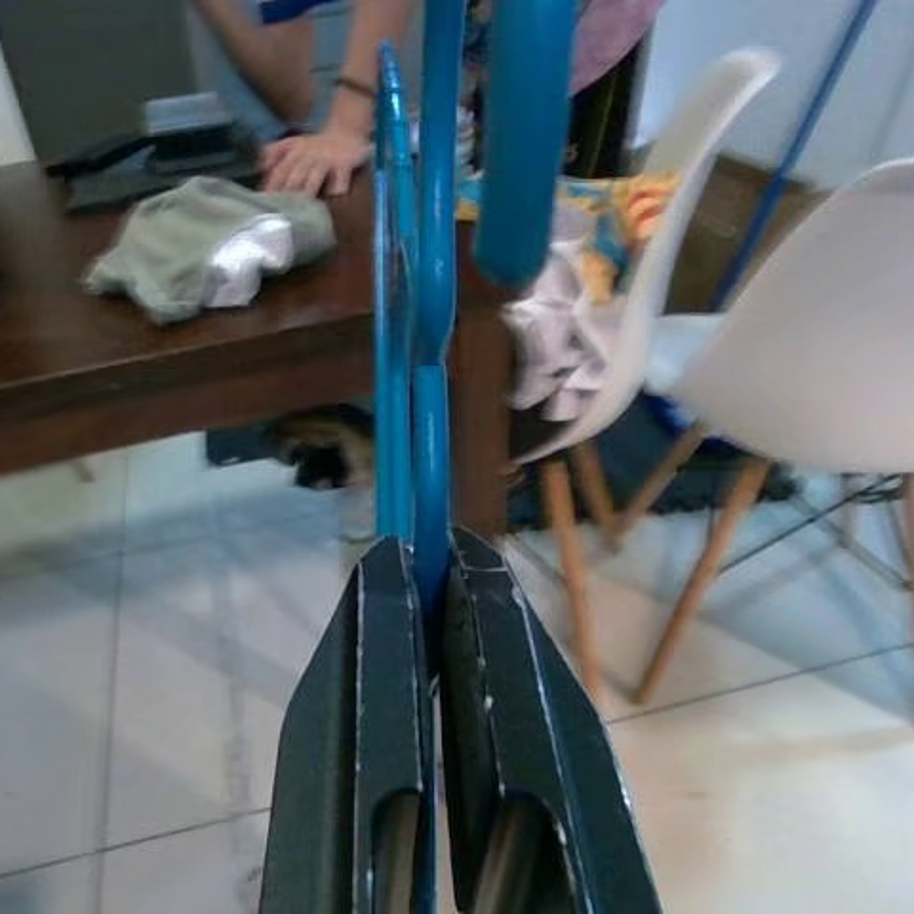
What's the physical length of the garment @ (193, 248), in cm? 17.5
